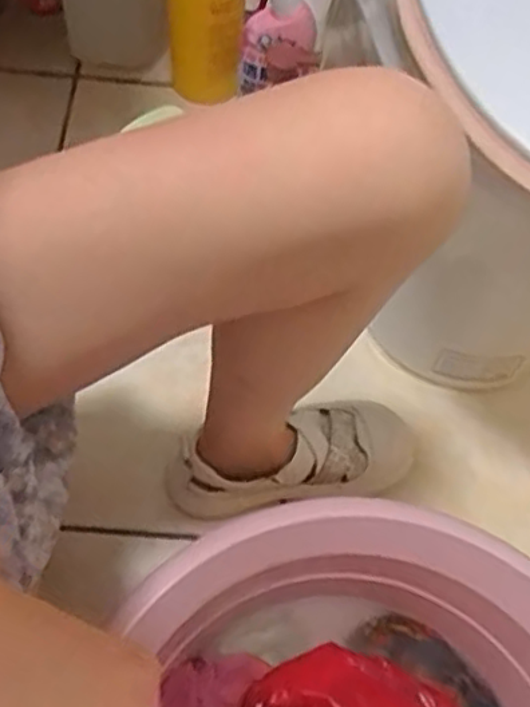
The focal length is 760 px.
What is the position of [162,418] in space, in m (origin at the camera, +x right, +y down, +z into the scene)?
(-0.111, 0.070, 0.821)

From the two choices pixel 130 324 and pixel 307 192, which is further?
pixel 130 324

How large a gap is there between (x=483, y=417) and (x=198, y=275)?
557 millimetres

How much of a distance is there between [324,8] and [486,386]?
478 millimetres

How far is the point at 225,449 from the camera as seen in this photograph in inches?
26.54

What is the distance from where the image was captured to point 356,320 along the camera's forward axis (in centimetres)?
46.1

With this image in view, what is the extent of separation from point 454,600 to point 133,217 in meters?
0.45

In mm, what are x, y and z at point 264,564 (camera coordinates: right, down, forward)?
(-1, 169, 614)

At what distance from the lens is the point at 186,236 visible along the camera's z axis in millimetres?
379

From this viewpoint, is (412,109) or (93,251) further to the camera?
(93,251)

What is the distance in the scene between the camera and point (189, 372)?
82.9 centimetres

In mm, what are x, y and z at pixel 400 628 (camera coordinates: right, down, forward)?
(126, 256, 717)

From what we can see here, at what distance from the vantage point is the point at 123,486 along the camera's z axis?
2.597 ft

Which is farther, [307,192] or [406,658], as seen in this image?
[406,658]

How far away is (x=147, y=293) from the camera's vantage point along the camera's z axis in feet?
1.32

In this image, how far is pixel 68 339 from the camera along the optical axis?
43.0 centimetres

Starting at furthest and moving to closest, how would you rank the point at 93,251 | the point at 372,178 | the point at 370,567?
the point at 370,567 > the point at 93,251 > the point at 372,178

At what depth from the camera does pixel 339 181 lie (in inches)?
13.88

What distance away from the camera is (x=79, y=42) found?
1.01 metres

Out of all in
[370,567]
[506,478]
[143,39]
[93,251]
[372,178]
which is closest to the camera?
[372,178]

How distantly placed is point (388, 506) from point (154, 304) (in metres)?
0.30

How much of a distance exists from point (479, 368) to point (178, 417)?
0.33 meters

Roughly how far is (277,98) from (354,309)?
0.434 feet
